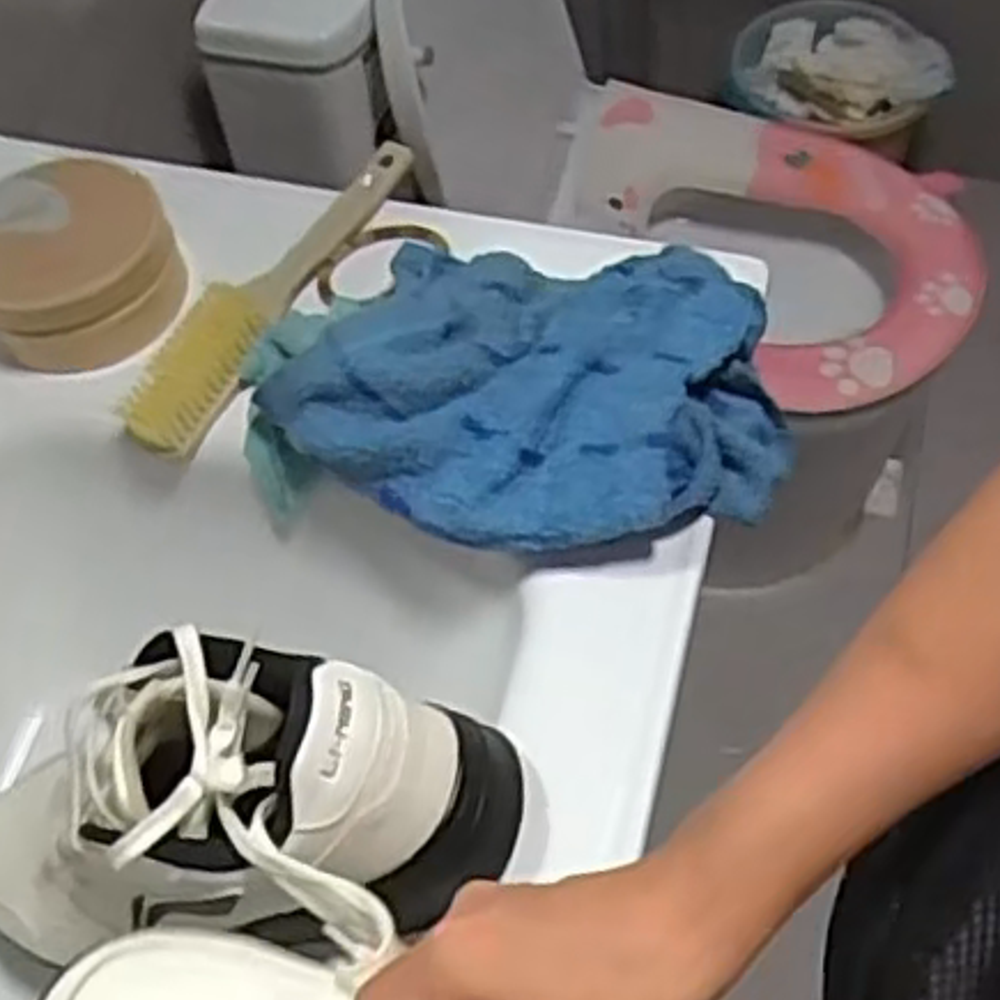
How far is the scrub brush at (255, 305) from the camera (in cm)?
68.6
